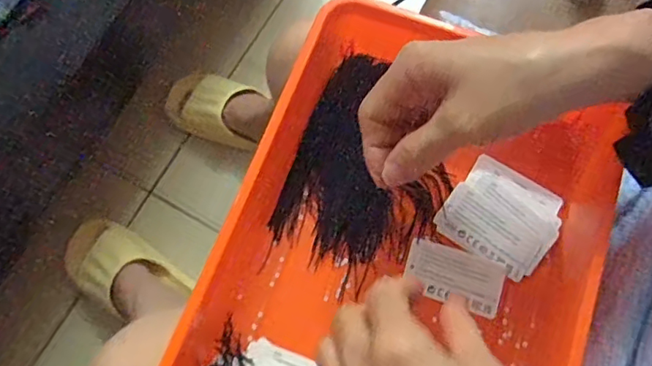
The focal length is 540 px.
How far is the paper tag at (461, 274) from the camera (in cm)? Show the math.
Edges: (406, 262), (502, 296)
Real size ≈ 6.8 cm
Size in pixels = sqrt((502 - 406)^2 + (296 - 262)^2) = 102 px
Distance from the camera = focal length * real size / size in pixels = 540 * 6.8 / 102 = 36.0 cm
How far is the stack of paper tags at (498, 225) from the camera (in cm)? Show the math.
Edges: (453, 188), (551, 248)
Real size ≈ 7.9 cm
Size in pixels = sqrt((551 - 453)^2 + (248 - 188)^2) = 115 px
Distance from the camera = focal length * real size / size in pixels = 540 * 7.9 / 115 = 37.1 cm
